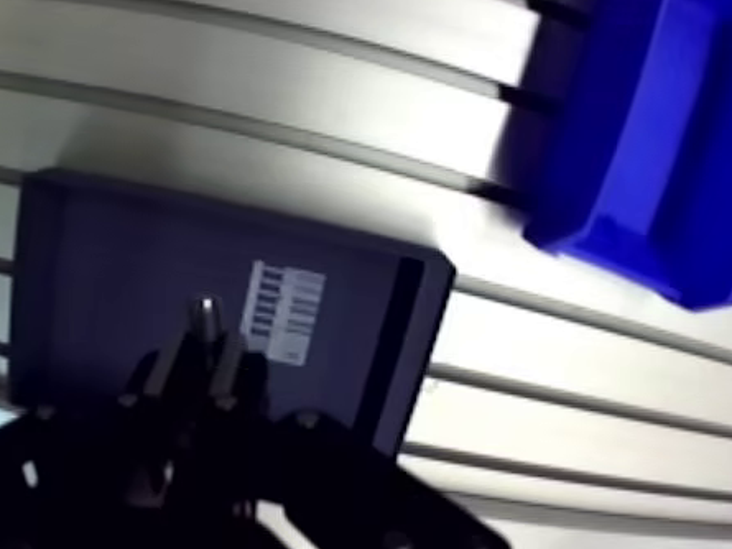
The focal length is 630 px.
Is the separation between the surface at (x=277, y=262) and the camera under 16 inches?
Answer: Yep.
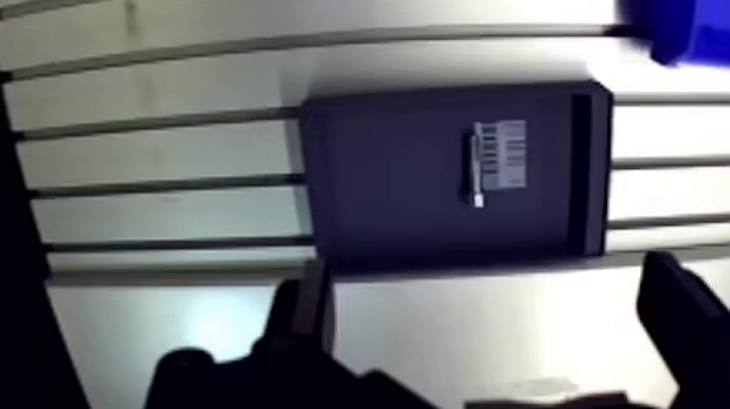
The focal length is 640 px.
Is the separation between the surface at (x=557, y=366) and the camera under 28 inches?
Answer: Yep.
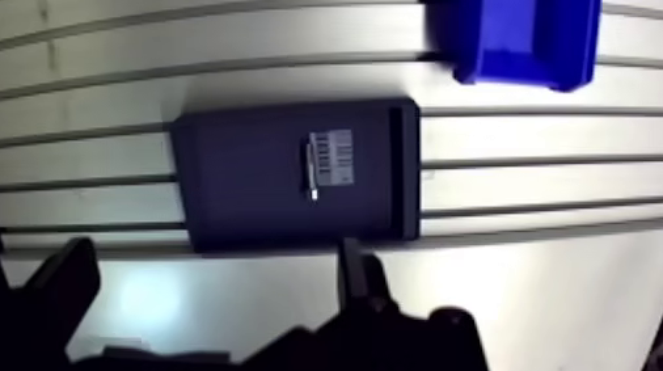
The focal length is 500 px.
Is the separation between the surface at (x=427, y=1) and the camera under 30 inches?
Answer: Yep.
